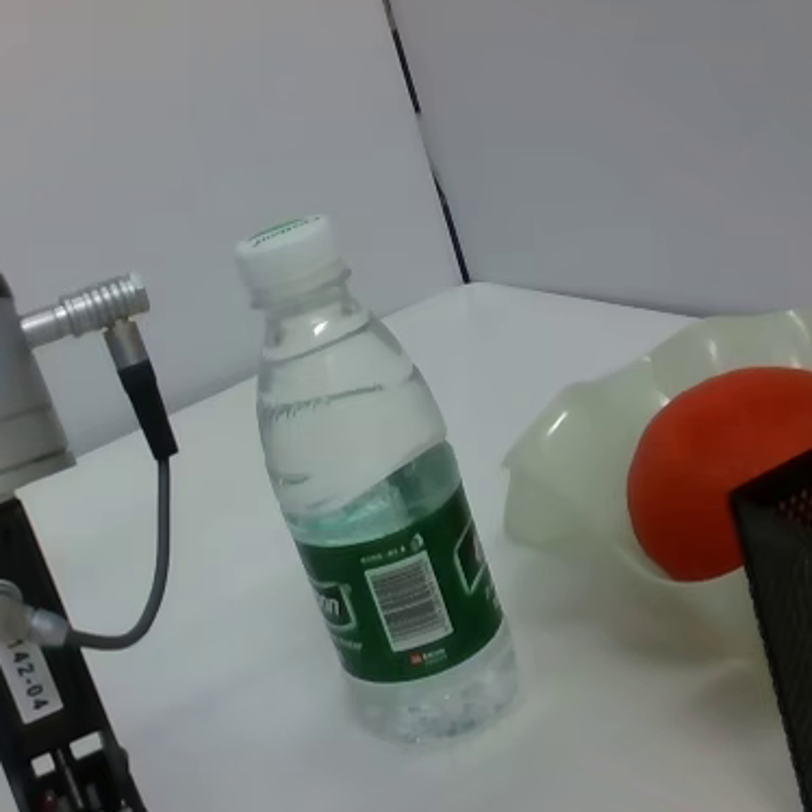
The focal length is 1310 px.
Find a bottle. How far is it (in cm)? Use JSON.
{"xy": [354, 437], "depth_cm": 40.3}
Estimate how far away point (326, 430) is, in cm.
40.3
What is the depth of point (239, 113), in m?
0.878
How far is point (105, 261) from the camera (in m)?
0.873
